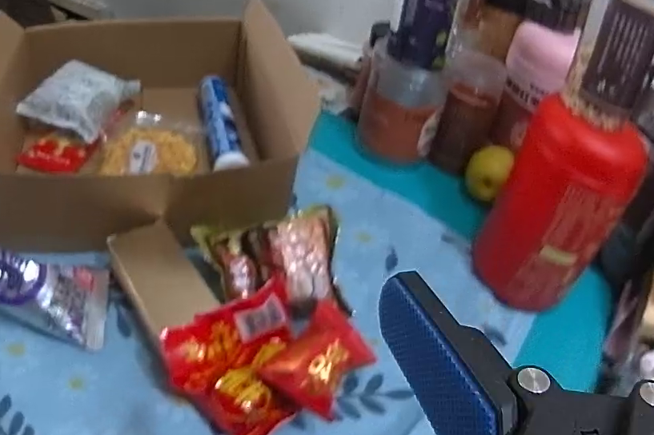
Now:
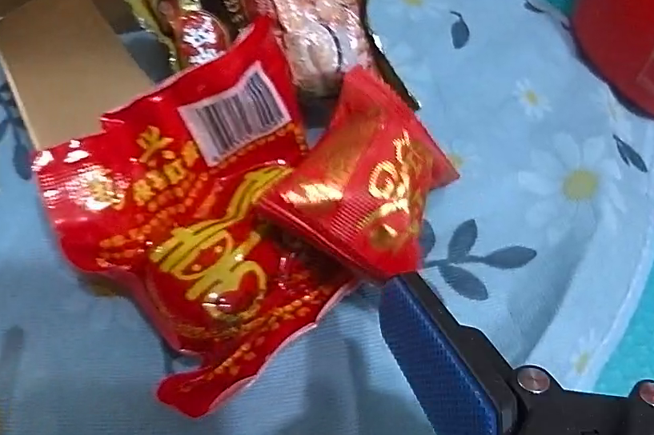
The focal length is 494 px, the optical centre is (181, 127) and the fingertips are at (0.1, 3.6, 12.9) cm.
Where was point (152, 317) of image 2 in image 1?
[211, 414]
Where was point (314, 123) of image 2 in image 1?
[297, 320]
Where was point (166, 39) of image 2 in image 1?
[218, 266]
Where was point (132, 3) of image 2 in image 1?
[198, 241]
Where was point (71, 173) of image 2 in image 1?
[179, 342]
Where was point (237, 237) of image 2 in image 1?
[257, 376]
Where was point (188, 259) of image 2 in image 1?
[235, 384]
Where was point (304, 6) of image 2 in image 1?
[299, 260]
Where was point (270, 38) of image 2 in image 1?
[279, 280]
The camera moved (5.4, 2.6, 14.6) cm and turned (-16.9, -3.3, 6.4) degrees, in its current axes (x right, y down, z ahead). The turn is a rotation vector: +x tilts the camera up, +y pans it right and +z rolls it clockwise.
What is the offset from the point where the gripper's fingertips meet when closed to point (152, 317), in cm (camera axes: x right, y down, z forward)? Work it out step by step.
In image 1: (211, 414)
Lens distortion: too large to triangulate
Depth by eye ≈ 13.4 cm
Right of the camera ≈ -0.8 cm
Down from the camera ≈ 5.5 cm
From the fingertips = (right, down, depth) − fingertips = (-0.8, 5.5, 13.4) − (0.1, 3.6, 12.9) = (-0.9, 1.9, 0.5) cm
Would the fingertips close on that exact spot? no
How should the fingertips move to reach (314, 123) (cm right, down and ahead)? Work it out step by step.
In image 1: (297, 320)
Lens distortion: too large to triangulate
Depth by eye ≈ 17.3 cm
Right of the camera = (x − centre x) × depth / focal length = (314 − 181) × 17.3 / 494 = 4.7 cm
Down from the camera = (y − centre y) × depth / focal length = (123 − 127) × 17.3 / 494 = -0.1 cm
From the fingertips = (right, down, depth) − fingertips = (4.7, -0.1, 17.3) − (0.1, 3.6, 12.9) = (4.6, -3.7, 4.4) cm
Would the fingertips close on that exact spot? no
